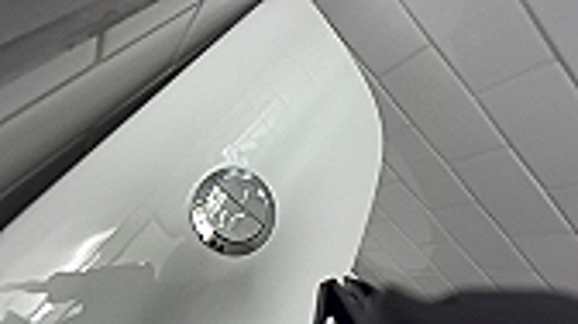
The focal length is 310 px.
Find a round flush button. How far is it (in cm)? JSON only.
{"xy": [232, 208], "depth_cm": 21.1}
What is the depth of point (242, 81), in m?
0.244
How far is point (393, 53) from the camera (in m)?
0.357
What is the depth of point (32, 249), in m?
0.151
